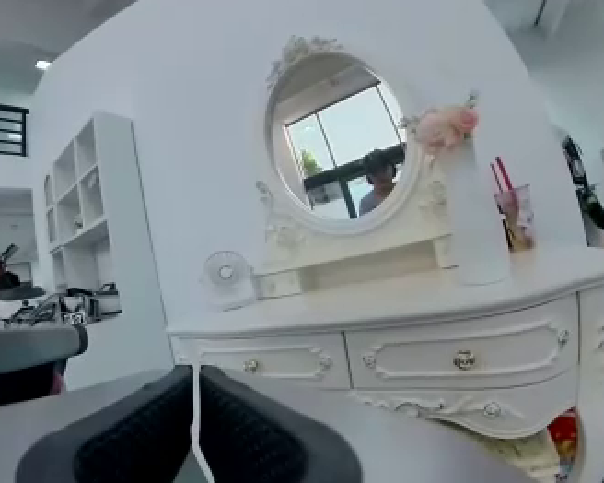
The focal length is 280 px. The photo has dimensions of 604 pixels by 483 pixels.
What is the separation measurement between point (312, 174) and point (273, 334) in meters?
0.603

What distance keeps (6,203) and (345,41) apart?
13.772ft

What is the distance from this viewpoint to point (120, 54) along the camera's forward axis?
138.1 cm

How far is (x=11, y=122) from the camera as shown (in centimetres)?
218.8

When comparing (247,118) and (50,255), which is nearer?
(247,118)

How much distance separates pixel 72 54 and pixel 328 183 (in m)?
2.739

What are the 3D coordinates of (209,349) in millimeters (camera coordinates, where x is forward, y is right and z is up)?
(631, -212, -268)

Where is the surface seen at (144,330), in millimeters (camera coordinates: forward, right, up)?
(1197, -752, -467)

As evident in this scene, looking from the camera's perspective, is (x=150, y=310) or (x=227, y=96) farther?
(x=150, y=310)

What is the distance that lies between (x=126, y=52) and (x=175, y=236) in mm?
1359

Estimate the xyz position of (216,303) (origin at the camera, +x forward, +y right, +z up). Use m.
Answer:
(0.830, -0.256, -0.196)

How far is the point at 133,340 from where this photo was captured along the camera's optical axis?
1.133 metres

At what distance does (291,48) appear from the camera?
36.18 inches

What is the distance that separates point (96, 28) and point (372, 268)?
2.684 m

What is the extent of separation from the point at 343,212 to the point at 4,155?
409.3 cm

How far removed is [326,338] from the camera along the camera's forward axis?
0.548m

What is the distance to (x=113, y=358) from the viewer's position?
1.029 meters

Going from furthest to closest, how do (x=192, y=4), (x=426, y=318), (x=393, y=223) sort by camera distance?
(x=192, y=4) → (x=393, y=223) → (x=426, y=318)

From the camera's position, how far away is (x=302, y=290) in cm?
87.9

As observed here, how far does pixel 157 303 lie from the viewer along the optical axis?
1.290m

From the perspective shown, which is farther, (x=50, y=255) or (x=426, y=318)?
(x=50, y=255)

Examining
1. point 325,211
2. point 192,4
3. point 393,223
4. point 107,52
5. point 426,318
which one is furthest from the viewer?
point 107,52

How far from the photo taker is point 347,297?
69.1 centimetres
